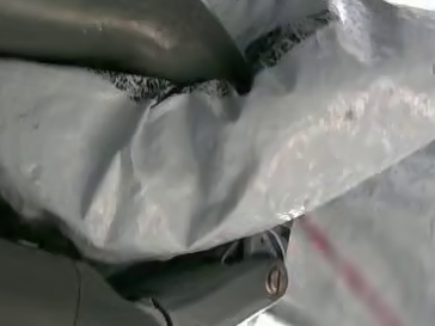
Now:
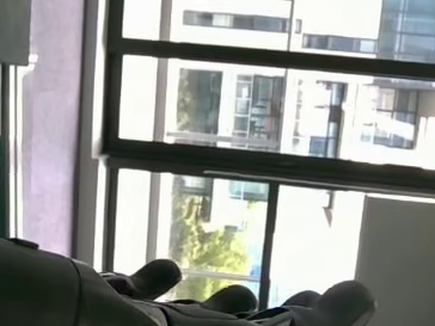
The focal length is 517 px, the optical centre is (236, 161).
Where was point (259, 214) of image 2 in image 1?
out of view
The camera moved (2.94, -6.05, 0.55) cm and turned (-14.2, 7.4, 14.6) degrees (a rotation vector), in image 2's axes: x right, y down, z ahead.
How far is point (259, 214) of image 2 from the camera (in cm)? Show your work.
In image 1: out of view, so can't triangulate
Estimated depth ~ 258.0 cm
